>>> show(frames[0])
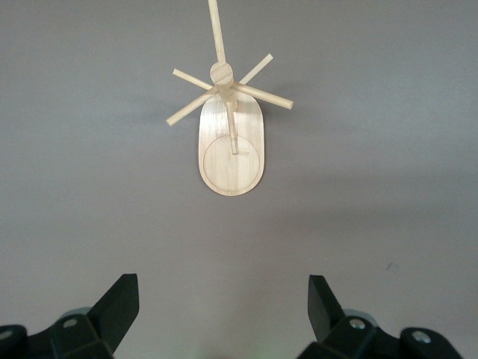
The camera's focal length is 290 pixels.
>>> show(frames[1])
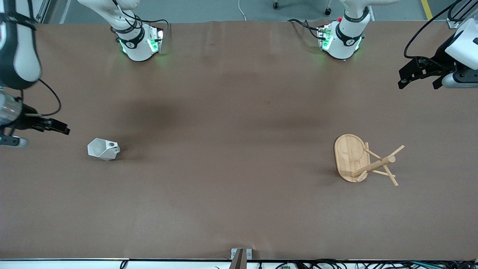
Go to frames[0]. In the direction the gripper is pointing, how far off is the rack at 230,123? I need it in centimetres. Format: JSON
{"estimate_cm": 32.5}
